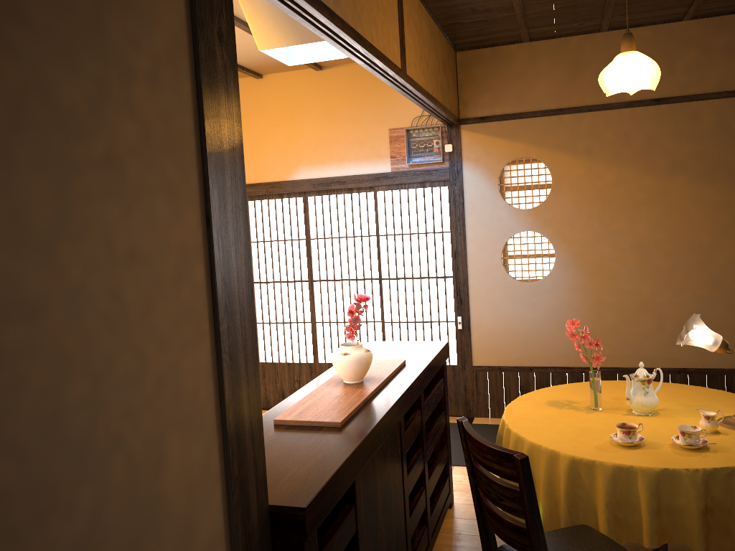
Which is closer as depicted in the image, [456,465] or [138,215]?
[138,215]

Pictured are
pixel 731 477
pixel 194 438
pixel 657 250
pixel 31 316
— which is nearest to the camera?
pixel 31 316

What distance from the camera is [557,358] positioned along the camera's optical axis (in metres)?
5.13

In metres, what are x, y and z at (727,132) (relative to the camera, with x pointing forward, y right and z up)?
(4.66, 2.63, 0.91)

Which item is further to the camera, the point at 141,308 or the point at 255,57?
the point at 255,57

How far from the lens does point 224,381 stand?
1504mm

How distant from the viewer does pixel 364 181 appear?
548 centimetres

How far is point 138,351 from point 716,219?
15.2 ft

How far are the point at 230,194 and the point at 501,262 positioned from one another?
3910 mm

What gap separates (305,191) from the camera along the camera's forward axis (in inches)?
223

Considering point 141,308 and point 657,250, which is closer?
point 141,308

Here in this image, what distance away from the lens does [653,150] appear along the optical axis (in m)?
4.81

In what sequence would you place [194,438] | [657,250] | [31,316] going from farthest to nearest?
1. [657,250]
2. [194,438]
3. [31,316]

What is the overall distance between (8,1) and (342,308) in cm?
687

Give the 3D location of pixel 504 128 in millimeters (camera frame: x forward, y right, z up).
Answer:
(5117, 1105, 1032)

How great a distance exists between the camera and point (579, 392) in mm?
3502

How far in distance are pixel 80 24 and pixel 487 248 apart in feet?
14.4

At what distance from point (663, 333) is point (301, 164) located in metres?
3.28

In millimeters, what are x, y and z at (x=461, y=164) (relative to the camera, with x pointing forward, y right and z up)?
(5233, 770, 761)

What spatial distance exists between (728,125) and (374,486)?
12.9ft

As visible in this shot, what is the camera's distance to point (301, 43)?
367 cm

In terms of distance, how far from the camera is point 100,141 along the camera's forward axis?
3.79 feet

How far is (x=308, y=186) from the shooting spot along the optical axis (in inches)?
222
